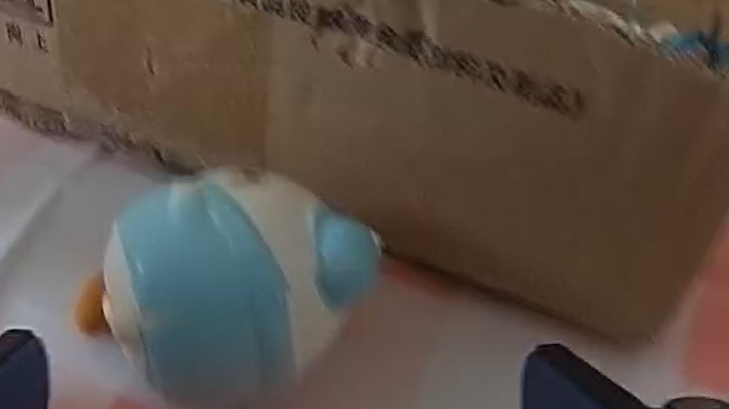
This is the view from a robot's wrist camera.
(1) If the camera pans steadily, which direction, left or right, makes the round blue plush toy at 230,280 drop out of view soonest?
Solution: right
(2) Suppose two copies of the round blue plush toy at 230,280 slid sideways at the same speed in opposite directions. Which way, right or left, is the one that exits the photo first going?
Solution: left
